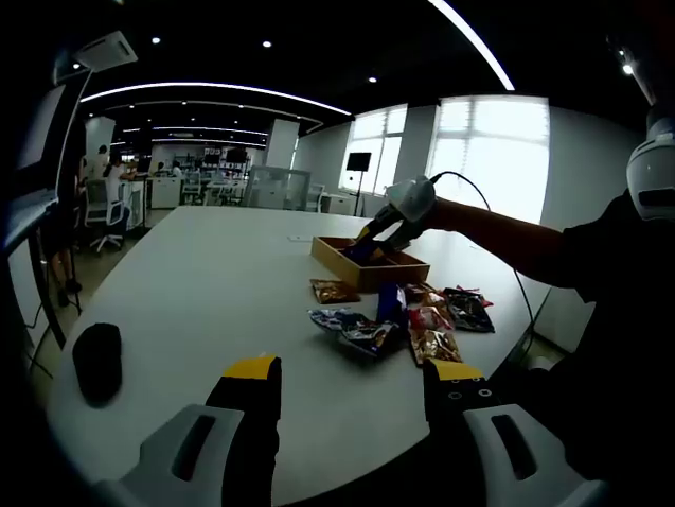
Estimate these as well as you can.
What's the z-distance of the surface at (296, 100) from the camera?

4.07 metres.

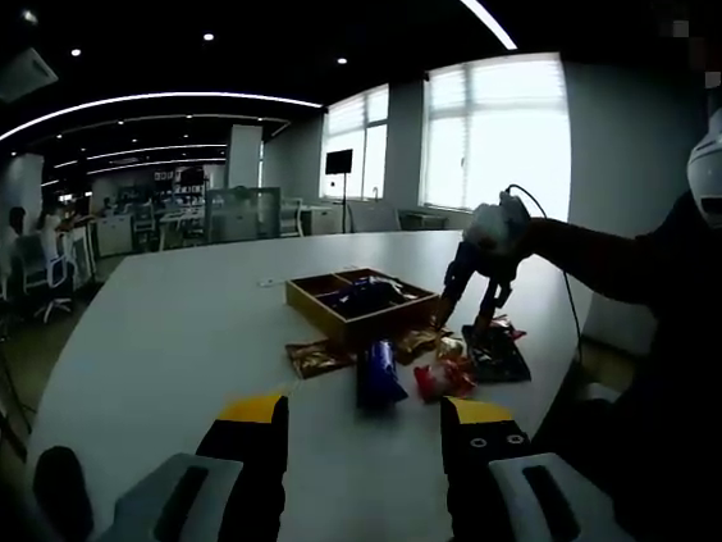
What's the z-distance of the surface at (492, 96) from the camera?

2.13 metres.

